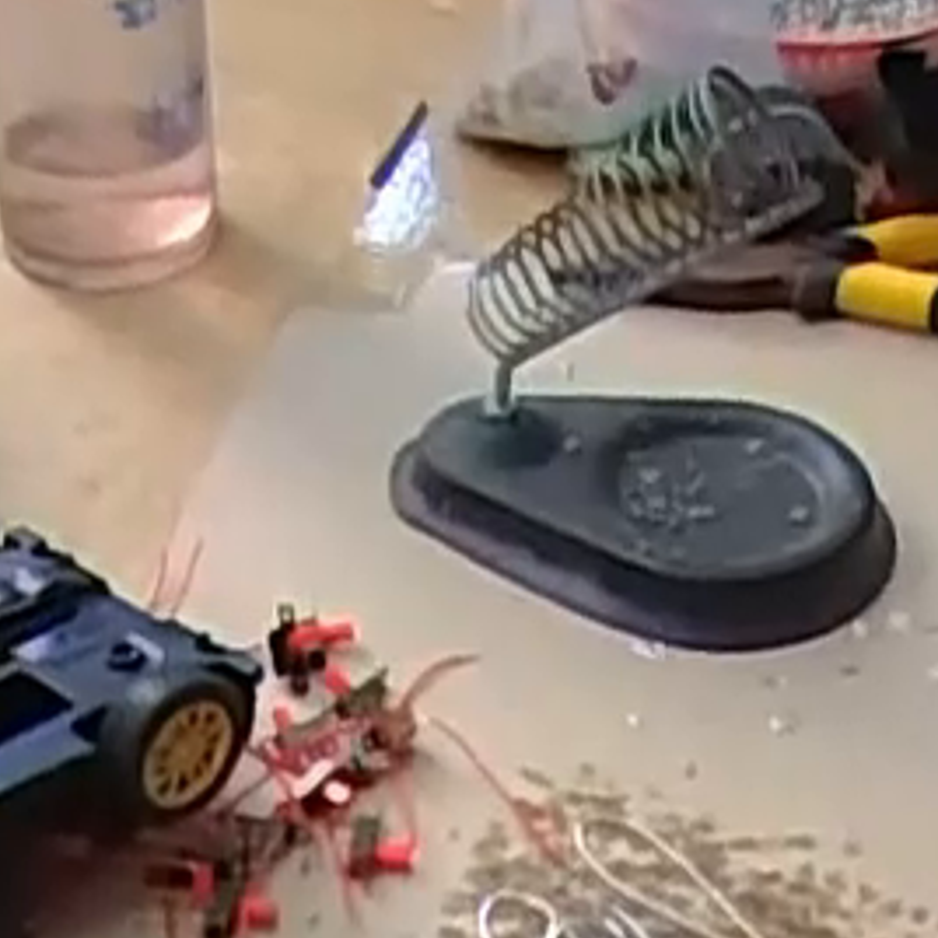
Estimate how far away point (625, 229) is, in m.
0.425
